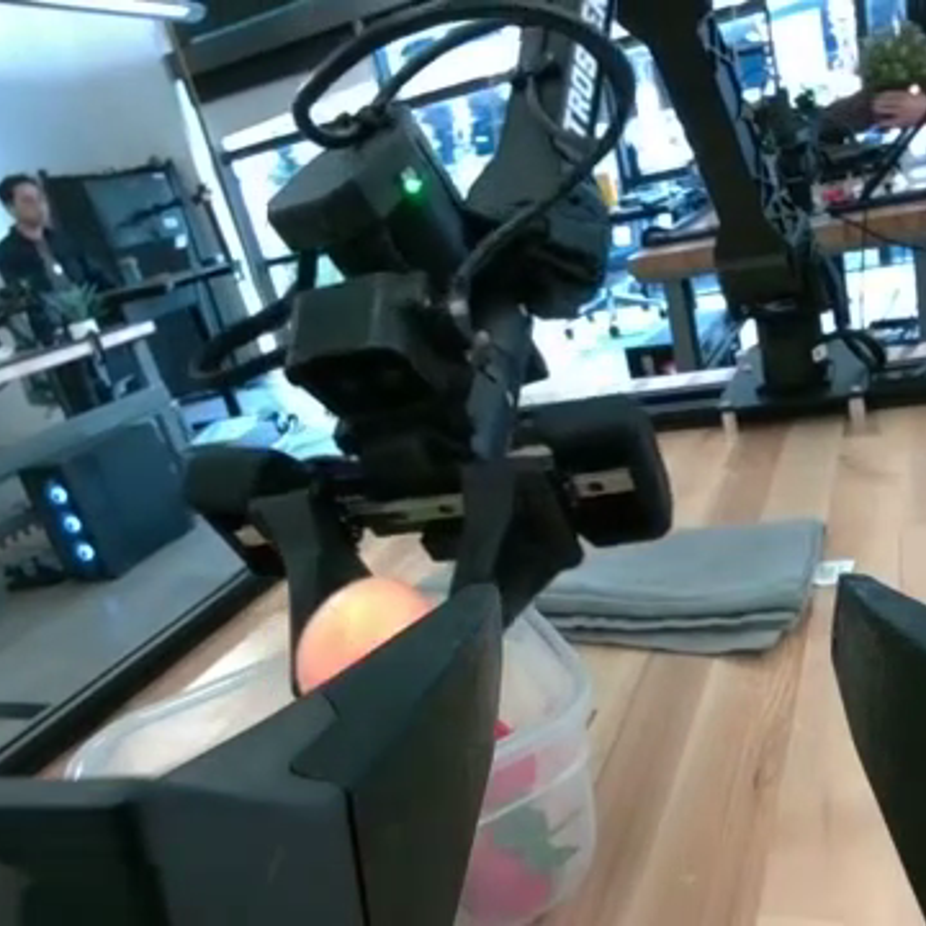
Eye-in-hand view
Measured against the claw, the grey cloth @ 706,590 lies right.
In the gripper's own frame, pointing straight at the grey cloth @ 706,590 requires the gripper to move down.
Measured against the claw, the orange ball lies left.
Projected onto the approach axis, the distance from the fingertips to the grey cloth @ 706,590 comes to 31.7 cm.
